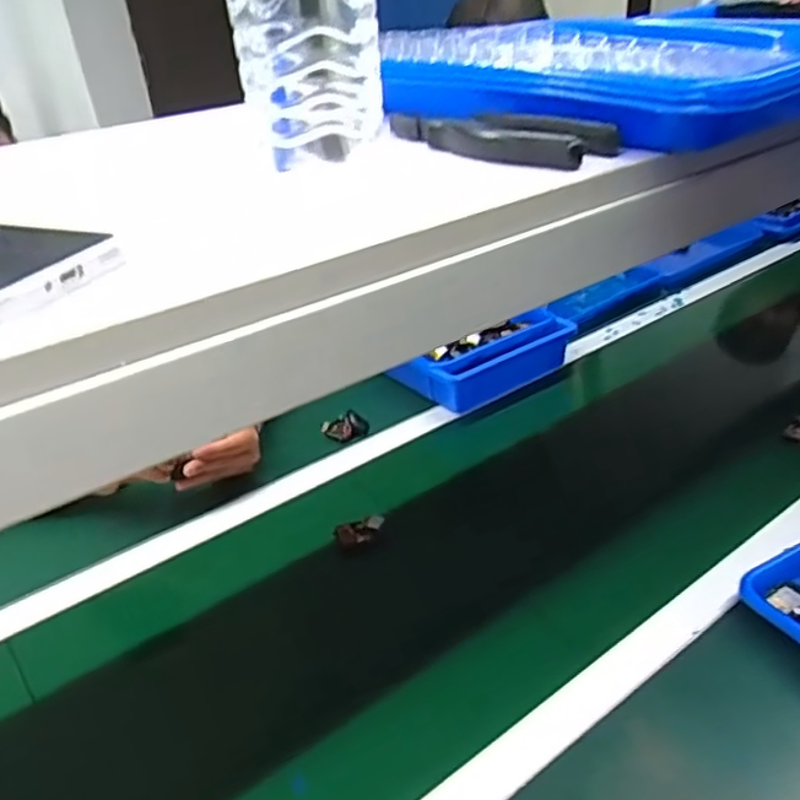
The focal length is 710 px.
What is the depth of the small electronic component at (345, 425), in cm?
96.3
